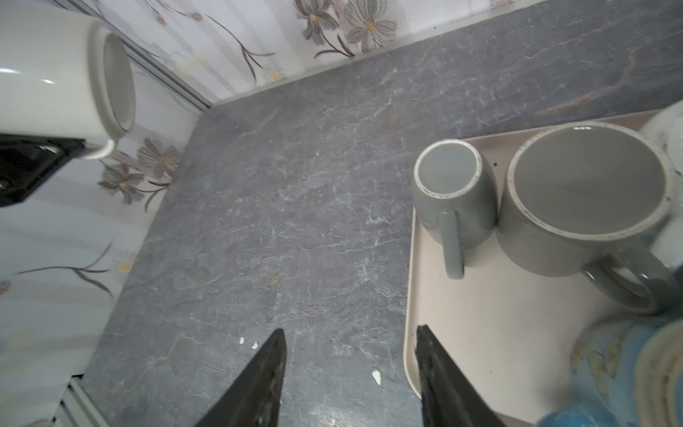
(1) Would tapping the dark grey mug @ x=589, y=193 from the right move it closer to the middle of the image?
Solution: yes
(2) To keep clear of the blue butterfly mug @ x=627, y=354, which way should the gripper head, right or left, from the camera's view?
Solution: left
